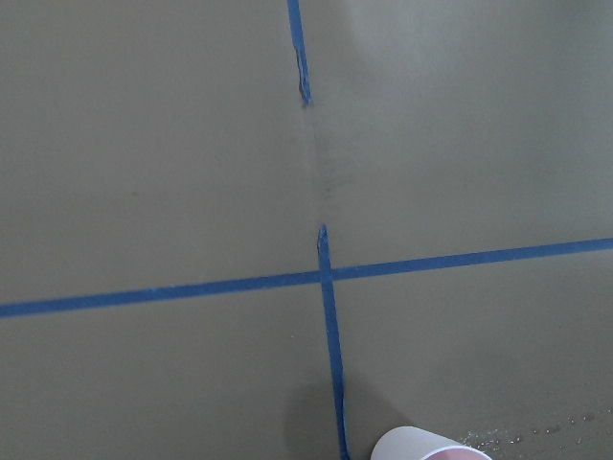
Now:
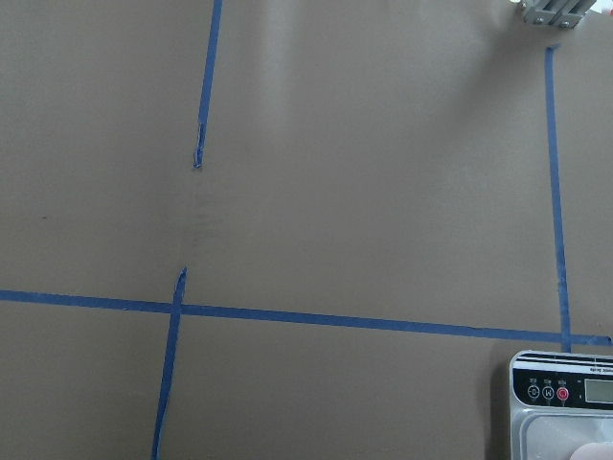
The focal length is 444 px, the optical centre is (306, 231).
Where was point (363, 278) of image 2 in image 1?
[521, 203]
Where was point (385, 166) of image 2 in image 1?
[515, 72]
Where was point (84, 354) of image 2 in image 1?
[231, 351]
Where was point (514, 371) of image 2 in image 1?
out of view
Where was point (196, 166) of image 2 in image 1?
[307, 101]
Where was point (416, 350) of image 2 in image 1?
[591, 272]
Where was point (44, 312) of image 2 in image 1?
[167, 311]
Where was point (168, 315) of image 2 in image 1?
[318, 285]
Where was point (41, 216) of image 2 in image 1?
[130, 191]
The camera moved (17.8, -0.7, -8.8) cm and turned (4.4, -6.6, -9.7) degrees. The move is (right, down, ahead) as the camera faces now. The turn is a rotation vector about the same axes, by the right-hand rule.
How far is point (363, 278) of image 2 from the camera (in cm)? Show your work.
Same point in image 1: (521, 203)
Lens distortion: small
Corrected for the turn = (521, 203) rotated by (-4.4, 6.6, 9.7) degrees = (587, 280)
Parallax in x = 587 - 363 = 224 px
Pixels from centre = 587 - 306 = 281 px
Depth = (focal length × move right - pixels from centre × move ahead) / parallax = (444 × 17.8 - 281 × (-8.8)) / 224 = (7903.2 - (-2472.8)) / 224 = 10376 / 224 = 46.3 cm
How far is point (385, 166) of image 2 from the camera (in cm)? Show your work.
Same point in image 1: (515, 72)
Lens distortion: small
Corrected for the turn = (515, 72) rotated by (-4.4, 6.6, 9.7) degrees = (598, 143)
Parallax in x = 598 - 385 = 213 px
Pixels from centre = 598 - 306 = 292 px
Depth = (focal length × move right - pixels from centre × move ahead) / parallax = (444 × 17.8 - 292 × (-8.8)) / 213 = (7903.2 - (-2569.6)) / 213 = 10472.8 / 213 = 49.2 cm
